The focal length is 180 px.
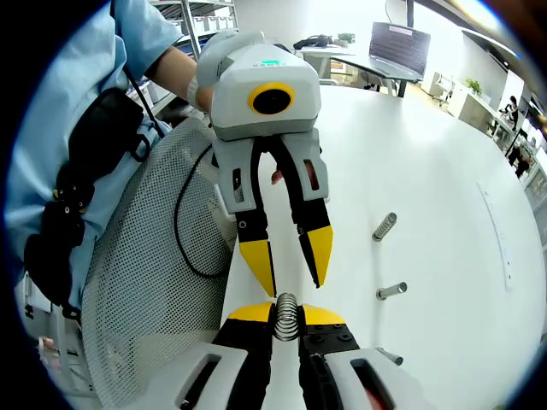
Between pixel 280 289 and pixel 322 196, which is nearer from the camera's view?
pixel 322 196

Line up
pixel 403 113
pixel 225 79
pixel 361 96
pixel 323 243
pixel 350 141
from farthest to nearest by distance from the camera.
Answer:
1. pixel 361 96
2. pixel 403 113
3. pixel 350 141
4. pixel 323 243
5. pixel 225 79

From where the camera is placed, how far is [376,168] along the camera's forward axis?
11.74 inches

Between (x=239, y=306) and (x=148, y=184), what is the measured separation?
7.70 inches

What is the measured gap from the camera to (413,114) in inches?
16.24

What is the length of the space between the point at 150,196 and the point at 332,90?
631 mm

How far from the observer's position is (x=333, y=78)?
2.524 meters

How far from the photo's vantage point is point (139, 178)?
170 mm

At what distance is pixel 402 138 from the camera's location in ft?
1.126

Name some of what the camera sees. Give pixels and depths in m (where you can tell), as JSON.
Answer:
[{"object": "small spring", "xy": [286, 315], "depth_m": 0.096}, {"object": "mesh chair", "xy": [146, 257]}]

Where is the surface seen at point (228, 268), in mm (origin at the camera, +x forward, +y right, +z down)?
(269, -84, 81)

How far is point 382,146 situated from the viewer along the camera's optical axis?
330mm

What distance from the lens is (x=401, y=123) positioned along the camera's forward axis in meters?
0.380

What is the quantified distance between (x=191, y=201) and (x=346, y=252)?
9.08 inches

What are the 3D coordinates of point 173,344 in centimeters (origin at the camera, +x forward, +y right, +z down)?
(15.8, -14.0, 16.3)

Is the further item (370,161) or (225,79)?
(370,161)

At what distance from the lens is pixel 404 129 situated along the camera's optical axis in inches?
14.35

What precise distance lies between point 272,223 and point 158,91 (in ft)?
5.087
